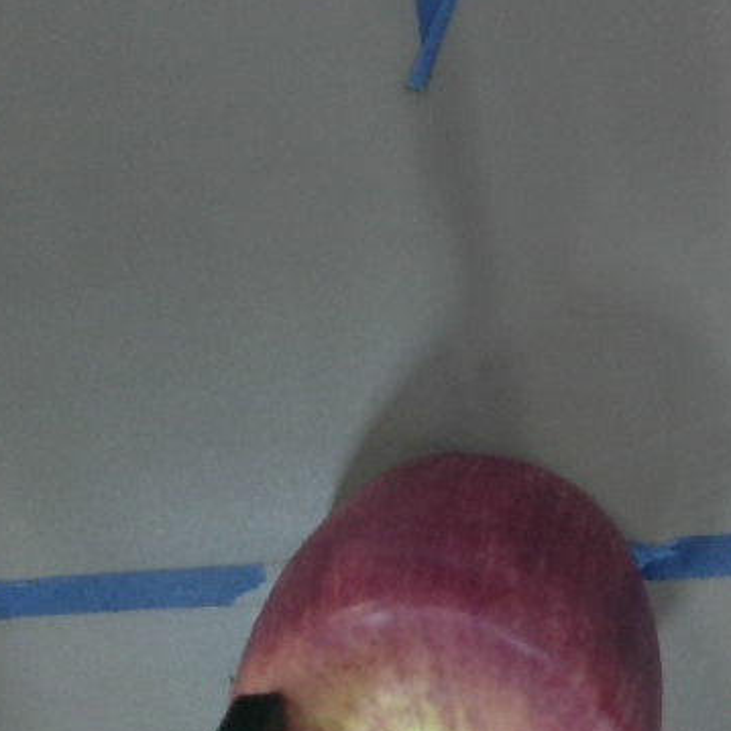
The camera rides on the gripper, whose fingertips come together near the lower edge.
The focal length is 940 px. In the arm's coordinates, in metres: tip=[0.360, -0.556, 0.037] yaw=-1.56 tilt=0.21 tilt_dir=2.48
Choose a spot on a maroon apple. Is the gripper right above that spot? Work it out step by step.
Maroon apple: at (457, 638)
Spot straight below the gripper: (570, 715)
Error right in the image: about -0.016 m
Error up in the image: about 0.024 m
Image right, in the arm's axes = (cos(yaw), sin(yaw)) = (cos(-1.56), sin(-1.56)) = (0.011, -1.000)
Image up, in the arm's axes = (-sin(yaw), cos(yaw)) = (1.000, 0.011)
Move = error right * image right + error up * image up = -0.016 * (0.011, -1.000) + 0.024 * (1.000, 0.011) = (0.024, 0.016) m
New position = tip + move = (0.360, -0.556) + (0.024, 0.016) = (0.384, -0.540) m
Length of the move = sqrt(0.024^2 + 0.016^2) = 0.029 m
Lined up (within 0.02 m)? 0.029 >= 0.02, so no
